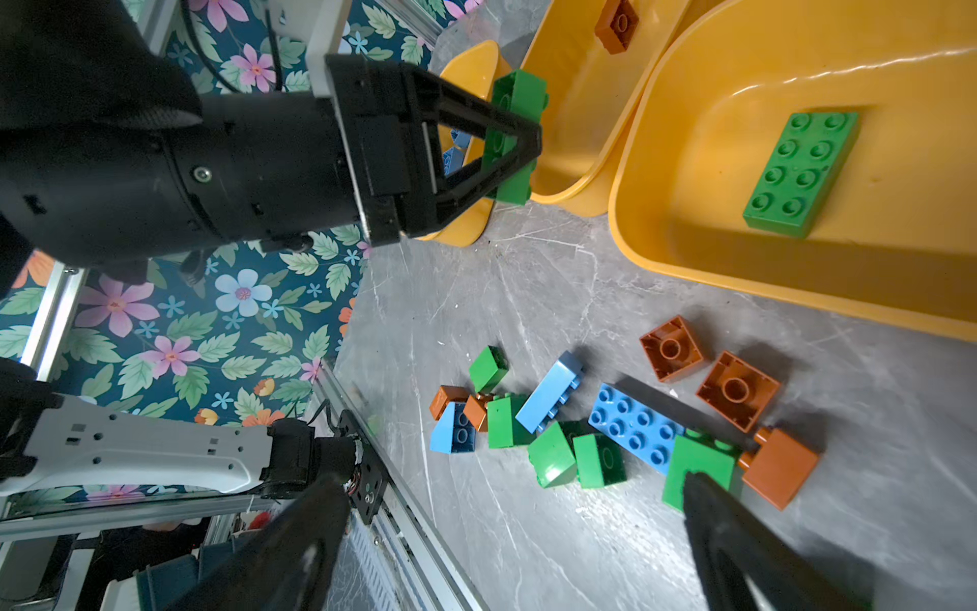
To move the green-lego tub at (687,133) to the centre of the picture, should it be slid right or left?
left

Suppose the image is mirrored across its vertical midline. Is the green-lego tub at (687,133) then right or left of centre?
left

